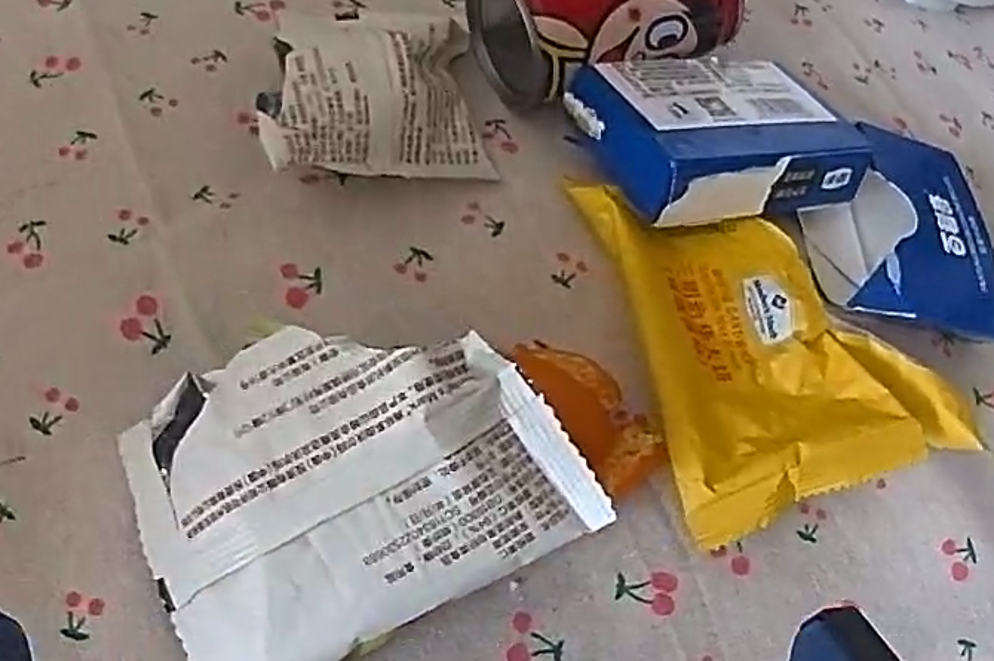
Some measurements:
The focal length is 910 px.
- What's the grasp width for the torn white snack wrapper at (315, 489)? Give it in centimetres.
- Roughly 9.4 cm.
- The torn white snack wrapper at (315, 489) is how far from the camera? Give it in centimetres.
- Roughly 18.7 cm.
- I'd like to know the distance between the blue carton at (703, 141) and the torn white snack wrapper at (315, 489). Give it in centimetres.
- Roughly 15.4 cm.
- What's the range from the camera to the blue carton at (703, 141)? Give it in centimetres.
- Roughly 25.3 cm.
